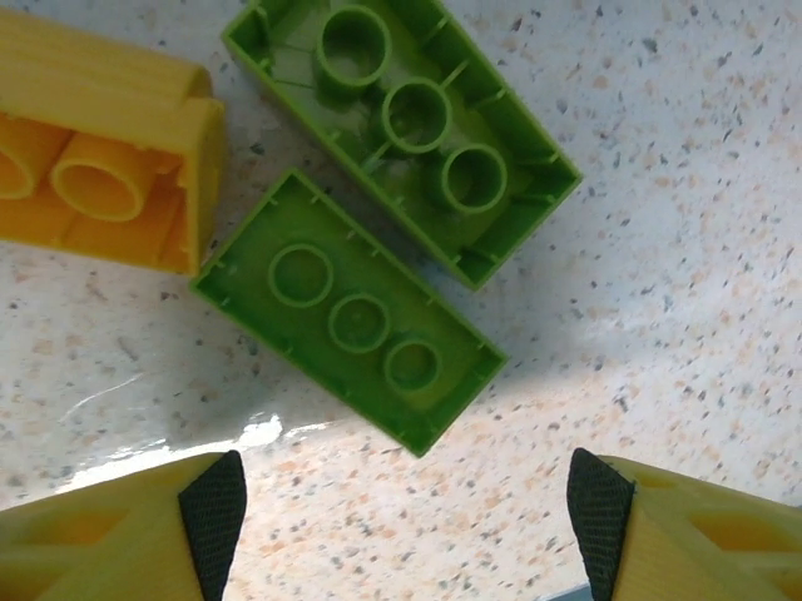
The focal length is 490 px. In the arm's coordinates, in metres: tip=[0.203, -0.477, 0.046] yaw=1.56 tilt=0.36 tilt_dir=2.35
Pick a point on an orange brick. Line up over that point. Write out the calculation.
Orange brick: pixel (107, 163)
Spot straight below the gripper: (388, 436)
Error right in the picture: about -0.046 m
Error up in the picture: about 0.059 m
Picture right, in the arm's axes = (cos(yaw), sin(yaw)) = (cos(1.56), sin(1.56)) = (0.011, 1.000)
Picture up, in the arm's axes = (-sin(yaw), cos(yaw)) = (-1.000, 0.011)
Move = error right * picture right + error up * picture up = -0.046 * (0.011, 1.000) + 0.059 * (-1.000, 0.011) = (-0.060, -0.045) m
Goal = tip + move = (0.203, -0.477) + (-0.060, -0.045) = (0.143, -0.522) m
Length of the move = sqrt((-0.060)^2 + (-0.045)^2) = 0.075 m
Lined up to begin with (within 0.02 m)? 0.075 >= 0.02, so no
